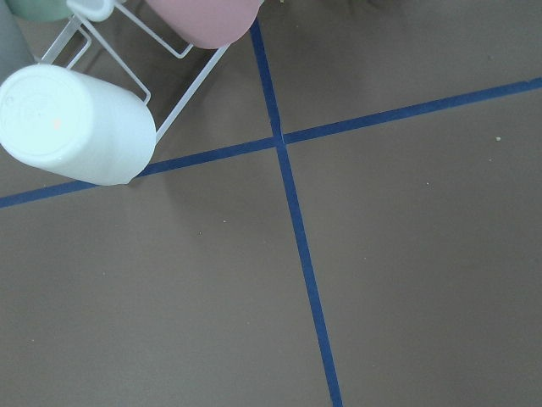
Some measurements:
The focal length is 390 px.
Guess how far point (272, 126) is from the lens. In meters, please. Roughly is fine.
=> Somewhere near 0.37 m.
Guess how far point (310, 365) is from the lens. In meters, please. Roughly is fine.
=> Somewhere near 0.37 m.
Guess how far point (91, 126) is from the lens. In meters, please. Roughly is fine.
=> Somewhere near 0.22 m.
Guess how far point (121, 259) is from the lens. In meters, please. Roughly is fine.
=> Somewhere near 0.37 m.
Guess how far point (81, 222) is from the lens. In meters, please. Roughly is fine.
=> Somewhere near 0.38 m.
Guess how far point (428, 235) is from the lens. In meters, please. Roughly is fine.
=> Somewhere near 0.37 m.
